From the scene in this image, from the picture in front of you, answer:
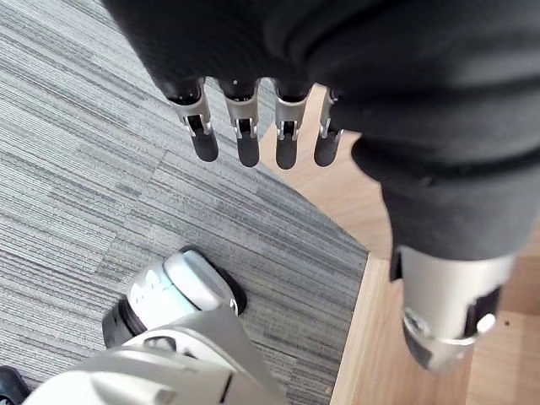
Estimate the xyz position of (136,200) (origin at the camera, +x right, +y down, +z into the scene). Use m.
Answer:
(-0.293, -0.021, 0.532)

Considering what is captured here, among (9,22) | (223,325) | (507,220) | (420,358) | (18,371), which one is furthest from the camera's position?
(9,22)

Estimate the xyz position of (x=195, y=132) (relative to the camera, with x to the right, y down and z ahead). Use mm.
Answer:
(-46, -43, 142)

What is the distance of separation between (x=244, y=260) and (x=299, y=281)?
0.150m

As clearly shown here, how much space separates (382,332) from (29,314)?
0.712m

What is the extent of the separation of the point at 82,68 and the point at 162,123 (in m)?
0.188

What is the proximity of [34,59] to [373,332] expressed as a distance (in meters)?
0.938

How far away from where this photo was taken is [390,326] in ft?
2.071

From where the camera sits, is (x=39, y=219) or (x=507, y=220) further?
(x=39, y=219)

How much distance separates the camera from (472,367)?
670 millimetres

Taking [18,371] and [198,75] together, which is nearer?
[198,75]

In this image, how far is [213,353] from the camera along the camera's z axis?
0.192 m

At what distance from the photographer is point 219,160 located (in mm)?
612

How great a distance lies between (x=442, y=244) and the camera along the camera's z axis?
46mm

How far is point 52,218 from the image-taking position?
18.79 inches

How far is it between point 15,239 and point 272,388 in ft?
1.747

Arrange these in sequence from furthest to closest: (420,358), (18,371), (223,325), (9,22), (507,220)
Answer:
(9,22), (18,371), (223,325), (420,358), (507,220)

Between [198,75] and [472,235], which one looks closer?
[472,235]

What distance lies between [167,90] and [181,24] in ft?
0.162

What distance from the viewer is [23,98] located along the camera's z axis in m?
0.493

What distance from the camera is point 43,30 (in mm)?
527

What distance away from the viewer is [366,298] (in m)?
0.655

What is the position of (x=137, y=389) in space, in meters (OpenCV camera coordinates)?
(-0.079, 0.101, 0.146)
